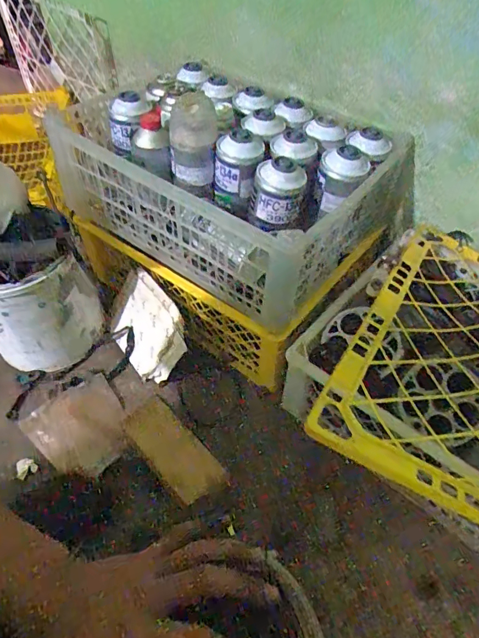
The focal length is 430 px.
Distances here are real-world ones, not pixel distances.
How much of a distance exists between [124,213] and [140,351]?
0.21 metres

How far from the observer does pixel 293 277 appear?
1.752 feet

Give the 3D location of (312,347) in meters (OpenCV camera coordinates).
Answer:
(0.092, 0.036, 0.543)

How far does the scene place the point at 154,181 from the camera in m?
0.55

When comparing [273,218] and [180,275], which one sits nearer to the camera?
[273,218]

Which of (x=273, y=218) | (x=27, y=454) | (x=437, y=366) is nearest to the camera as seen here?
(x=437, y=366)

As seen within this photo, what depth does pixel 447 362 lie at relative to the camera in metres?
0.48

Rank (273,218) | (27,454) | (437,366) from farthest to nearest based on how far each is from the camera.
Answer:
(27,454) → (273,218) → (437,366)

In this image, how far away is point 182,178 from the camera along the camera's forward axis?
59.3 centimetres

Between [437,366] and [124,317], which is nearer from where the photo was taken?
[437,366]

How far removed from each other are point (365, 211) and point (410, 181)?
0.307 feet

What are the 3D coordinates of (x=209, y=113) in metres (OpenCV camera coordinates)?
(-0.041, -0.280, 0.588)

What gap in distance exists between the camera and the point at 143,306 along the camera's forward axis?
2.234 ft

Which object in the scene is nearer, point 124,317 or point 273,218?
point 273,218

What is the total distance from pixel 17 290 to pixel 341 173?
443mm

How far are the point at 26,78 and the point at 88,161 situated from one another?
0.81 metres

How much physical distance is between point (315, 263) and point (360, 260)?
0.13 metres

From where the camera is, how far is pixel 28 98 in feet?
3.30

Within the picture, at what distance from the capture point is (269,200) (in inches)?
20.71

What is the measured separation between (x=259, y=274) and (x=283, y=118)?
25.9 cm

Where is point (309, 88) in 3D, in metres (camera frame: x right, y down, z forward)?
(0.117, -0.387, 0.722)

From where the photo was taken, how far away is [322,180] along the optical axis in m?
0.56

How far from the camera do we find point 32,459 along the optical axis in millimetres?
592
